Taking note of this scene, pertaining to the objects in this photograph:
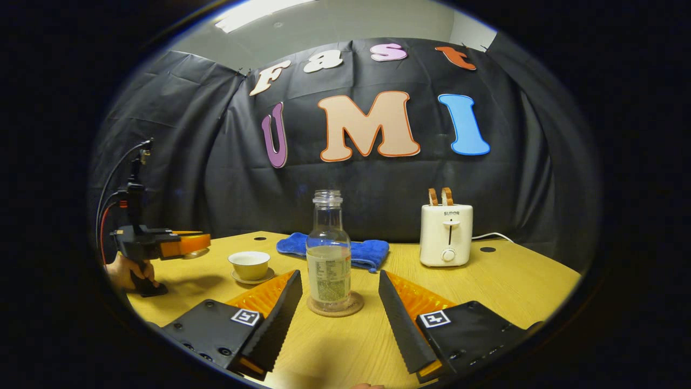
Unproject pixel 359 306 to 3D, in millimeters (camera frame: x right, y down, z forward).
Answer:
(25, 218, 255)

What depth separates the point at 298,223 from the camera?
2.585 ft

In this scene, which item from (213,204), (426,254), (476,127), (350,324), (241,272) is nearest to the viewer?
(350,324)

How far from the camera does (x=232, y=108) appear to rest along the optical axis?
0.903 m

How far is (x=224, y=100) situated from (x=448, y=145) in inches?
61.51

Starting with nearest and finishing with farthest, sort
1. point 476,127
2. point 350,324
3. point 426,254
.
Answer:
point 350,324
point 426,254
point 476,127

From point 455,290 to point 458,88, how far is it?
0.904m

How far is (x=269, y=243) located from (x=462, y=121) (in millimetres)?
999

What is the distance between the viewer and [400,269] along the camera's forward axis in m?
0.420

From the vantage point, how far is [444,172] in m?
0.576

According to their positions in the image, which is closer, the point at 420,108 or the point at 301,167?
the point at 420,108

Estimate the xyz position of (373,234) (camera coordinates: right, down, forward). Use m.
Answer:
(0.112, 0.160, 0.689)

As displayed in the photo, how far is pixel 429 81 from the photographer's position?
553 mm

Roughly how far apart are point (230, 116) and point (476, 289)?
157.5 centimetres

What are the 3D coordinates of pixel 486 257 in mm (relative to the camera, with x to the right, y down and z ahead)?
(440, 204, 375)

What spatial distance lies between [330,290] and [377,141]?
2.024 ft

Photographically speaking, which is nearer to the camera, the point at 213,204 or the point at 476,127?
the point at 476,127

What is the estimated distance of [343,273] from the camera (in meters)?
0.240

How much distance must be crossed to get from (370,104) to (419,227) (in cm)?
63.3

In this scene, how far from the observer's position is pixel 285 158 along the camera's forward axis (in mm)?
735

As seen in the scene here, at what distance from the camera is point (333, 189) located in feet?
2.376

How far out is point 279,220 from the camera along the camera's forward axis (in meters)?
0.800
